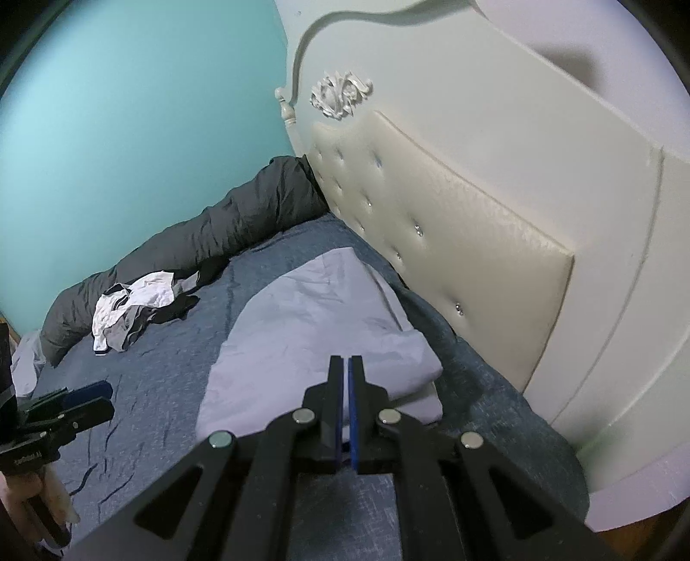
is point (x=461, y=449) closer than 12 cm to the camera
yep

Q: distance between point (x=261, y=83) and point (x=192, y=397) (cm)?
around 123 cm

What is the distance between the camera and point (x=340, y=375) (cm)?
around 10 cm

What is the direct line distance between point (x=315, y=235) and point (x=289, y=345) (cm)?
around 58 cm

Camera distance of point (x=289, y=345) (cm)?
around 28 cm

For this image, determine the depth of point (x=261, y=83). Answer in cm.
around 85 cm

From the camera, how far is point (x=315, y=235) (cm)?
around 80 cm

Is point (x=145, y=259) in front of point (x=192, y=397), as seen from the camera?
nope

